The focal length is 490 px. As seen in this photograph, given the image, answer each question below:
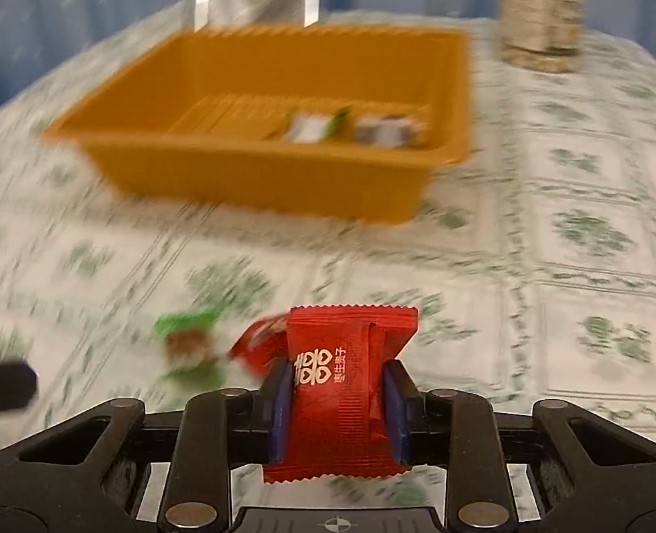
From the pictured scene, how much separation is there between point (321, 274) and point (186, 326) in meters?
0.078

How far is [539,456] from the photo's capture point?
3.15 inches

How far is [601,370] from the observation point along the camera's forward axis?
0.662 feet

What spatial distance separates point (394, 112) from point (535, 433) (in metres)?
0.359

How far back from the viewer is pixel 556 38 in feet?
1.489

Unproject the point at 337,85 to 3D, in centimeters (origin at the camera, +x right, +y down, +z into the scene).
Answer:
(0.8, -15.7, 41.3)

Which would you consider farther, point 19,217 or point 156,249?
point 19,217

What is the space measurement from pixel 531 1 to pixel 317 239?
0.376 metres

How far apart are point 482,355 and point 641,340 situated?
86mm

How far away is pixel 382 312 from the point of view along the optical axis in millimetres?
151

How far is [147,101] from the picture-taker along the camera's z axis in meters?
0.380

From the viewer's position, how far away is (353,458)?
0.427 ft

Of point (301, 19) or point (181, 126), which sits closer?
point (181, 126)

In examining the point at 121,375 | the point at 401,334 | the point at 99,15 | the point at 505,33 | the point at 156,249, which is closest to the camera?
the point at 401,334

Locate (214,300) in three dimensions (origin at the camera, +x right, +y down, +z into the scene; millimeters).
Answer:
(-59, 18, 254)

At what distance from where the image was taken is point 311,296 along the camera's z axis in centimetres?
25.3

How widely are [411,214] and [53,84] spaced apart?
0.520m

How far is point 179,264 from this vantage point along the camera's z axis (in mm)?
277

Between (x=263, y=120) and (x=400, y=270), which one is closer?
(x=400, y=270)

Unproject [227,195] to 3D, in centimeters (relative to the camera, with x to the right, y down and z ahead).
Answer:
(-6.3, -4.4, 30.7)

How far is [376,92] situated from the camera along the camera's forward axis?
40.7 cm

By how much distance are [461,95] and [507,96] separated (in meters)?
0.180

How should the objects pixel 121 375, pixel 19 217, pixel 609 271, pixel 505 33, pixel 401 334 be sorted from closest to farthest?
pixel 401 334, pixel 121 375, pixel 609 271, pixel 19 217, pixel 505 33
